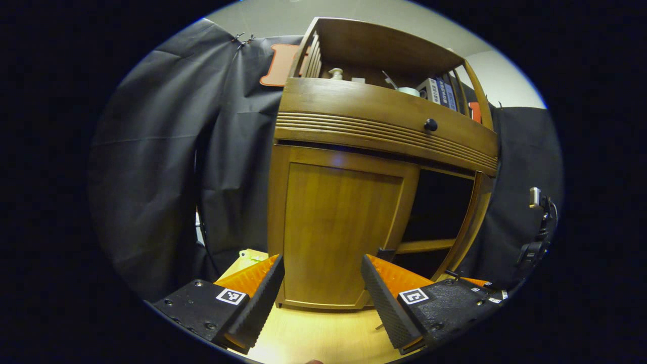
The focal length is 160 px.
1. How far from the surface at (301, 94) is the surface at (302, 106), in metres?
0.030
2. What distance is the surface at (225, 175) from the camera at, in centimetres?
56.6
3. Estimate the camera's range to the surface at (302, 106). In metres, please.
0.245
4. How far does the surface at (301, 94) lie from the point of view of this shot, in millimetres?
243
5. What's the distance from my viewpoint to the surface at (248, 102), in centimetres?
57.9
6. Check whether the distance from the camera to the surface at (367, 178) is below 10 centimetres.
no
